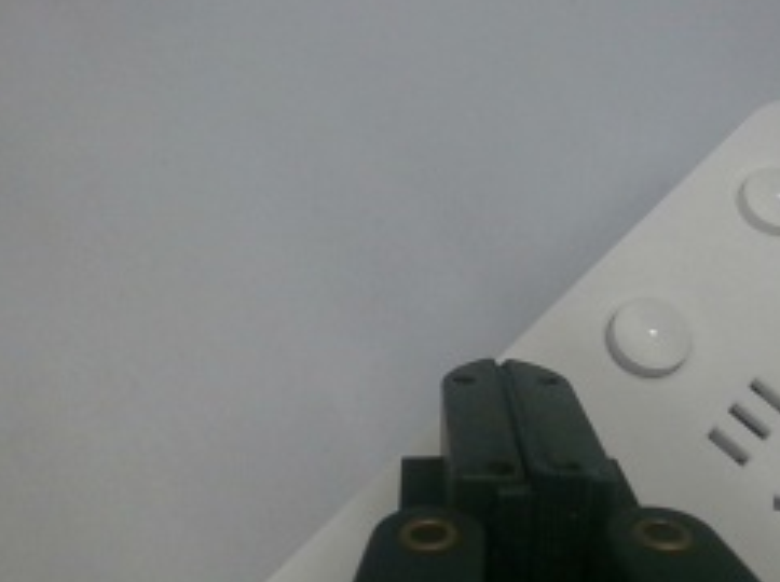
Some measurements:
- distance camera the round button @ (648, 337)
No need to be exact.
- Maybe 12 cm.
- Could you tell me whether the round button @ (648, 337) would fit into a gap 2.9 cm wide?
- yes
